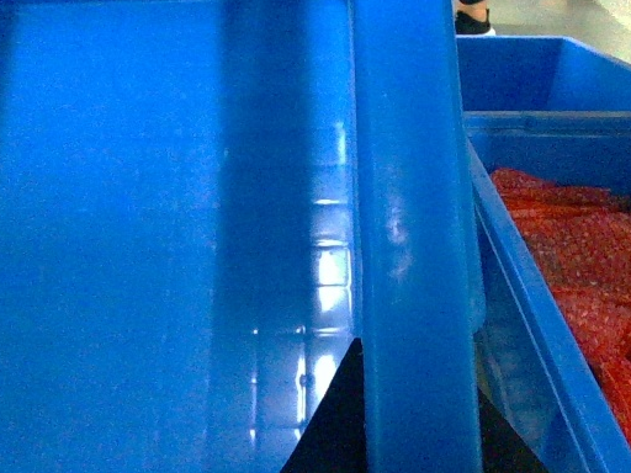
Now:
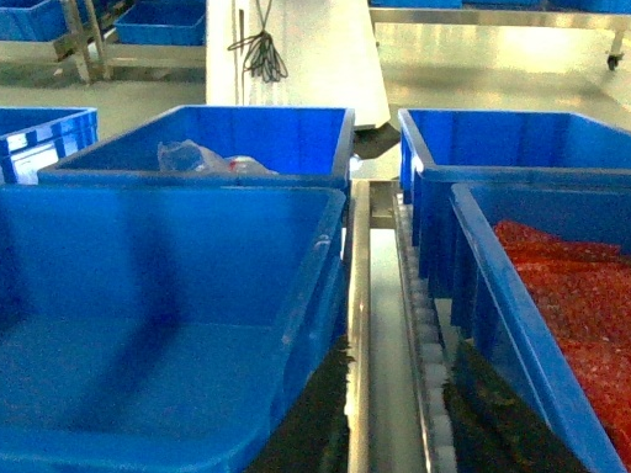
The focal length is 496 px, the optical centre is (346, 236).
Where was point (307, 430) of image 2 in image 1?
on the gripper
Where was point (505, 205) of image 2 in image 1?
[503, 151]
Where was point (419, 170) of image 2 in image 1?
hidden
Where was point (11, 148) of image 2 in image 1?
hidden
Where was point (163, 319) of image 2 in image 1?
hidden
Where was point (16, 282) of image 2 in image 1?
hidden
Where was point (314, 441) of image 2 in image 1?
on the gripper
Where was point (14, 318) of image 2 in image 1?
hidden
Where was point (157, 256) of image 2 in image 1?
hidden
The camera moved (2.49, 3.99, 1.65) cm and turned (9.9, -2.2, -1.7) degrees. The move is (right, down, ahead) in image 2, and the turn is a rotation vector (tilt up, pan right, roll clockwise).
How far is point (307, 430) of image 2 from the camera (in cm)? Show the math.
Same point in image 1: it moves with the camera, so can't triangulate
Estimated depth: about 7.5 cm
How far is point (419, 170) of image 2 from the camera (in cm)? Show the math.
Same point in image 1: hidden, so can't triangulate
Estimated depth: about 58.4 cm
